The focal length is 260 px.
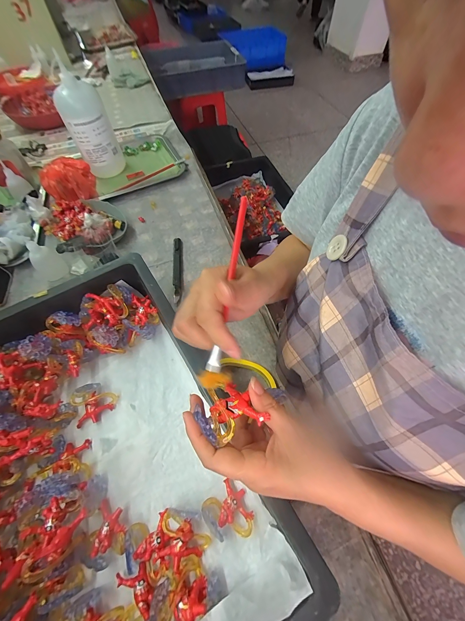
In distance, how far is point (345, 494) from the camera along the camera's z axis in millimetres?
196

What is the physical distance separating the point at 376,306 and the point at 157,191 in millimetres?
575

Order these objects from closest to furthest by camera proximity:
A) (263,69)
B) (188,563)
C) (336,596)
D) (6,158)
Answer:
(336,596) < (188,563) < (6,158) < (263,69)

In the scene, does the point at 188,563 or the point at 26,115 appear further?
the point at 26,115

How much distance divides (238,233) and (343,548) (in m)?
0.356

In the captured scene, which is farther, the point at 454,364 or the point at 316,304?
the point at 316,304

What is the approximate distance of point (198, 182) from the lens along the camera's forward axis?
0.629 metres

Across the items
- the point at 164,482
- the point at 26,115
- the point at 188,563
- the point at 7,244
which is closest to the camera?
the point at 188,563

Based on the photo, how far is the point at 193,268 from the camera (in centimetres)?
49.6

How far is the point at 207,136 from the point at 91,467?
1.224m

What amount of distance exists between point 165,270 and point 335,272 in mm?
342

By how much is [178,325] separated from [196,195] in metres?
0.490

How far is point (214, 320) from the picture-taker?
19.1 centimetres

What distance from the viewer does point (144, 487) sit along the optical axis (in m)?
0.316

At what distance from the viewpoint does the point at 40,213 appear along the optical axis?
20.60 inches

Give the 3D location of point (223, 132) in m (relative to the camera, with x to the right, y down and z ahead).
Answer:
(-0.040, -0.789, 1.145)

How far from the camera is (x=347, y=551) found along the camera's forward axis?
0.932 ft

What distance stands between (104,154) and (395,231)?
641mm

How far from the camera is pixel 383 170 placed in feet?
0.671

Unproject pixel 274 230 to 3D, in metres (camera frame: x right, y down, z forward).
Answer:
(0.143, -0.275, 0.886)

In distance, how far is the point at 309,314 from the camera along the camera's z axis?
275 millimetres

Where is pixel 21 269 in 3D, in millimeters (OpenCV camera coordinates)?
(-408, -78, 497)
